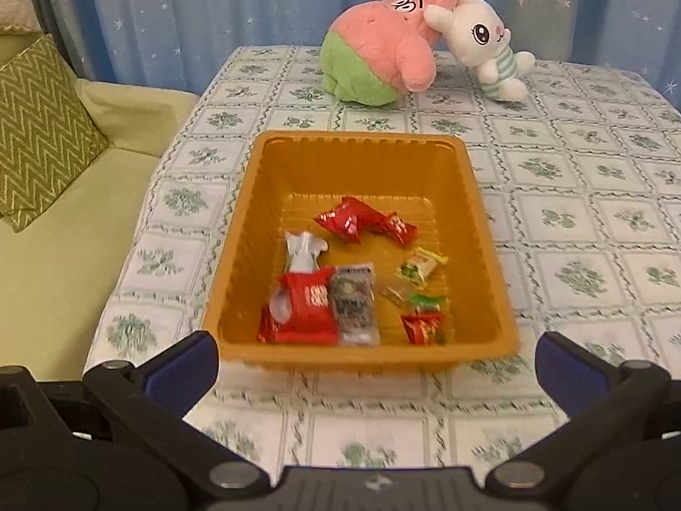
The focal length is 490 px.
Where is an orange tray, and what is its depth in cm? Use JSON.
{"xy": [421, 177], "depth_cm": 51.3}
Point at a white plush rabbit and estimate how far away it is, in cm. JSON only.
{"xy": [472, 30], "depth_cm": 62.7}
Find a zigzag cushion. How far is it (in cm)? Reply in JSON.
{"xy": [23, 124], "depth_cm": 91.8}
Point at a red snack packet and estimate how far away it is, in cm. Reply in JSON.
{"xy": [352, 215], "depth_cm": 45.5}
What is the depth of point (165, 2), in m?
1.067
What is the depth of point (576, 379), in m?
0.109
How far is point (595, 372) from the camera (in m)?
0.101
